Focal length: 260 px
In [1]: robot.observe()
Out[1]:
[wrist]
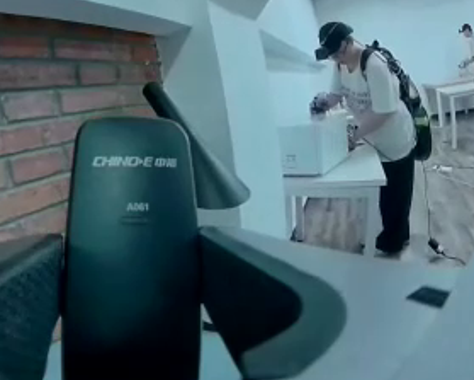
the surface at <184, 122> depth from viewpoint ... 50.7 cm.
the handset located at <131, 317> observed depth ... 8.8 cm.
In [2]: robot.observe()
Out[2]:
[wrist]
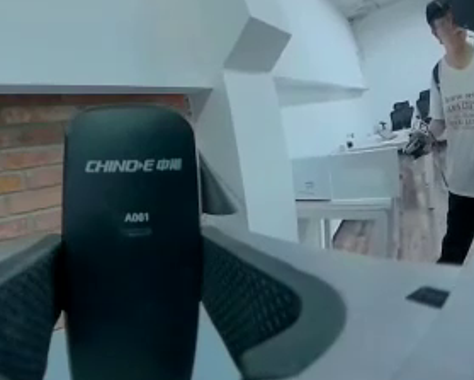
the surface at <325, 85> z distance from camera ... 241.2 cm.
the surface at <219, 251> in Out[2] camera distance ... 11.1 cm.
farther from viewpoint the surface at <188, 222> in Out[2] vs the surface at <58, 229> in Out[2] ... The surface at <58, 229> in Out[2].
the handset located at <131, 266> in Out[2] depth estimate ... 10.6 cm.
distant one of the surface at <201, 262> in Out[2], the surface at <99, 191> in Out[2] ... The surface at <201, 262> in Out[2].
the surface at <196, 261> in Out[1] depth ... 10.1 cm.
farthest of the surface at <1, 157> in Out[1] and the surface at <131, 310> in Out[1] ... The surface at <1, 157> in Out[1].
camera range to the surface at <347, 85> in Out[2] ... 326.8 cm.
